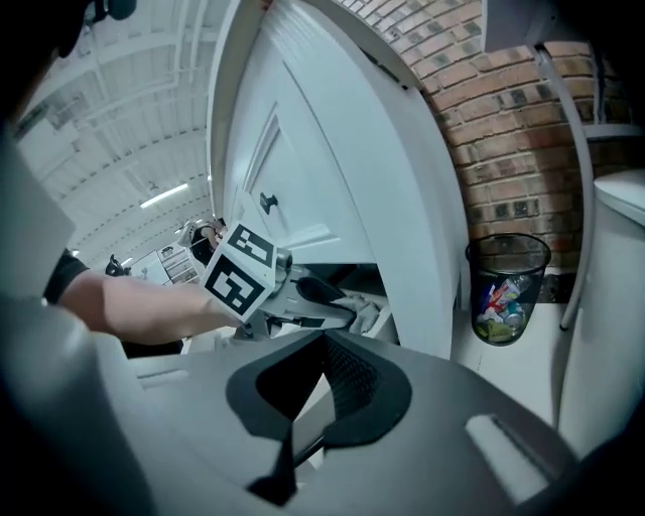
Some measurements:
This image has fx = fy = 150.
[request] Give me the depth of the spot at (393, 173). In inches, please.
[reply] Around 3.3 in.
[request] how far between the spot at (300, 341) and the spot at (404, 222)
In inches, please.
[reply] I'd say 4.1 in.
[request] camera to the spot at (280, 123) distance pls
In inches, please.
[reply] Close to 5.1 in.
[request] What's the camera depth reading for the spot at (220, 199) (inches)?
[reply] The camera is 21.6 in from the spot at (220, 199).
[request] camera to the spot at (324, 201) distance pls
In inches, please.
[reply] The camera is 5.7 in from the spot at (324, 201).
